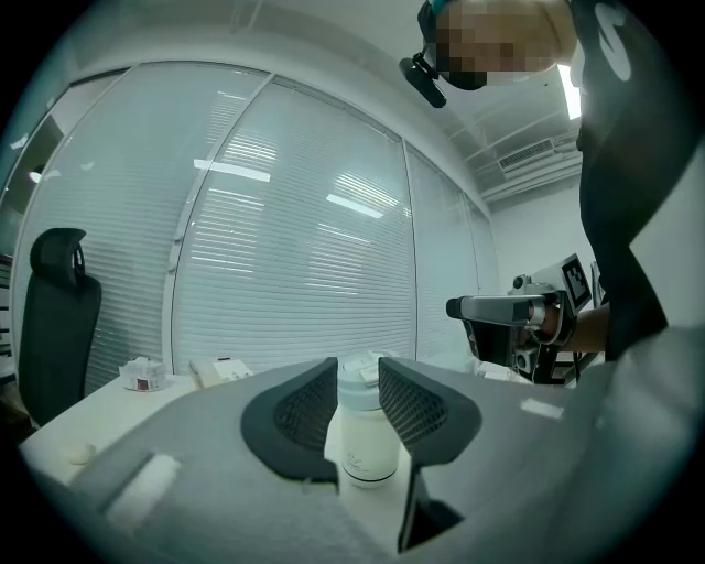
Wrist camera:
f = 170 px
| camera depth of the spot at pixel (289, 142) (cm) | 63 |
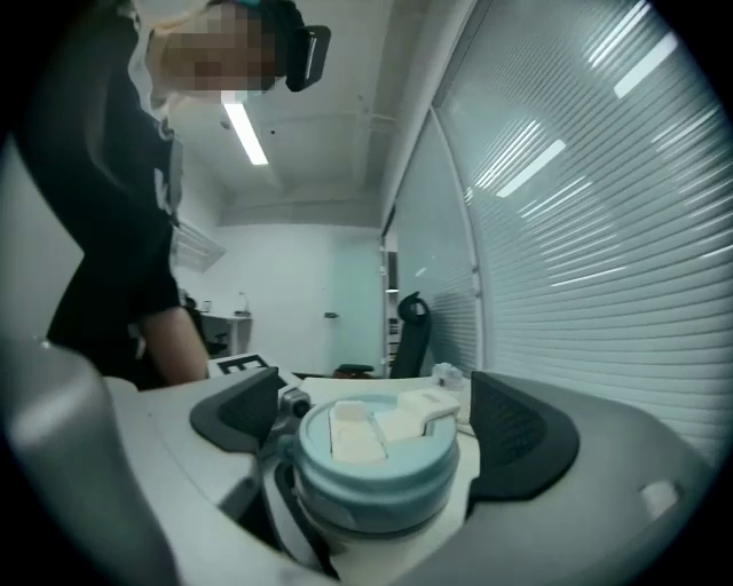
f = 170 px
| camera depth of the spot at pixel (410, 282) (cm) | 138 |
